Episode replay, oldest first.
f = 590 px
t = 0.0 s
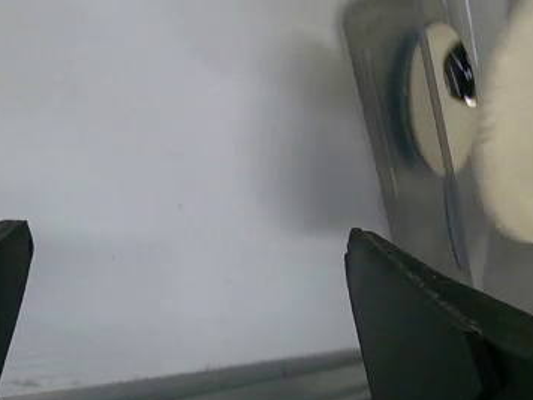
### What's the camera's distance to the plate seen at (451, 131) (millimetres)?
586 millimeters

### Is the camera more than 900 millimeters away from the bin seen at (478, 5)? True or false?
false

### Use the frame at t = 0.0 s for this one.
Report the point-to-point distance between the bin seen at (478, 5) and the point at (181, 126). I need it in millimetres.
475 millimeters

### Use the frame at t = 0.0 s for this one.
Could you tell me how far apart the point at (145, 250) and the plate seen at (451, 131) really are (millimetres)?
354 millimeters

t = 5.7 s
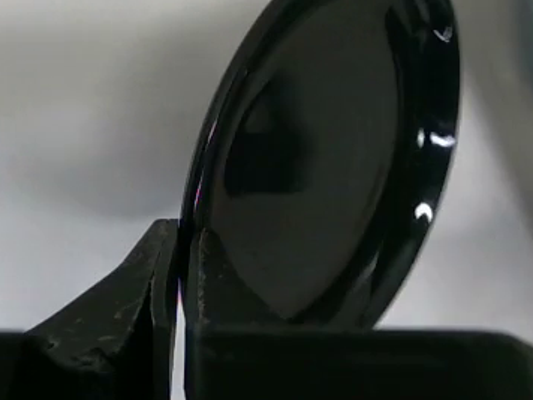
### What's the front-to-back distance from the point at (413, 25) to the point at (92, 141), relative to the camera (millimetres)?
45 millimeters

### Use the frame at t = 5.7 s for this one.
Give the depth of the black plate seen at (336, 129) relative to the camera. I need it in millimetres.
200 millimeters

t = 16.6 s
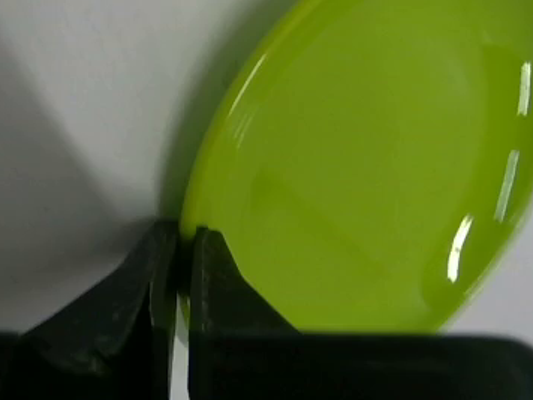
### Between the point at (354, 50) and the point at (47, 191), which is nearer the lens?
the point at (47, 191)

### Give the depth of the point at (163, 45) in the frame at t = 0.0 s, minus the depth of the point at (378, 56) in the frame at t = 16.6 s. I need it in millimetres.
181 millimeters

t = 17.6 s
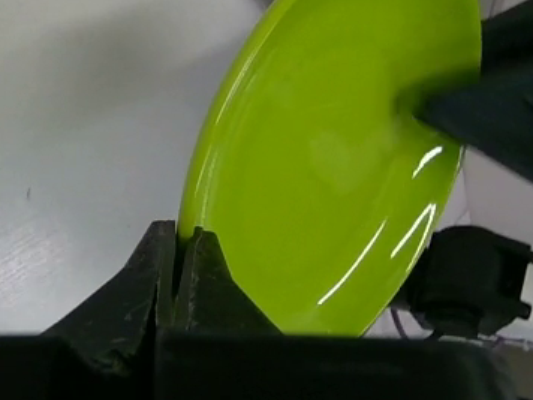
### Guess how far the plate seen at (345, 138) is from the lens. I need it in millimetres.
203 millimeters

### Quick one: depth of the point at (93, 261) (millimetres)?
340 millimeters

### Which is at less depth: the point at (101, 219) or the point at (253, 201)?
the point at (253, 201)

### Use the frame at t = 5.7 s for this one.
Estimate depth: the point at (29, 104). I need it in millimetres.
236 millimeters

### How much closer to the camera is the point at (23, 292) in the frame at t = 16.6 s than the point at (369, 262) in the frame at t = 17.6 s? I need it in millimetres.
112 millimeters

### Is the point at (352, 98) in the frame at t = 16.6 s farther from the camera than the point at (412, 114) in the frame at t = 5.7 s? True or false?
false

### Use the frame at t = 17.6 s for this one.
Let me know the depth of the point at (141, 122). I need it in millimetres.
363 millimeters

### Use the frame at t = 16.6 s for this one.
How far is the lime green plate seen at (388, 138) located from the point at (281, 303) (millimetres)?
64 millimeters

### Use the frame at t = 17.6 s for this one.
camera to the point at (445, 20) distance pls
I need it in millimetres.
198 millimeters

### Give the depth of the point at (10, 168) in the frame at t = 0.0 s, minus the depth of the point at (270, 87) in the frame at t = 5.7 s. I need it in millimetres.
118 millimeters

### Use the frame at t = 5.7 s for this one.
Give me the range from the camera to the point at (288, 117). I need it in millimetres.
179 millimeters

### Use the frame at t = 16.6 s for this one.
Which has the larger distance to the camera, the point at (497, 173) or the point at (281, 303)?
the point at (497, 173)

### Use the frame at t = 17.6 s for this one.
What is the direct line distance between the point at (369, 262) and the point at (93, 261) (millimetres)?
177 millimeters

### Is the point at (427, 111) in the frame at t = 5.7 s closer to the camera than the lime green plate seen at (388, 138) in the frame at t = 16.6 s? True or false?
false

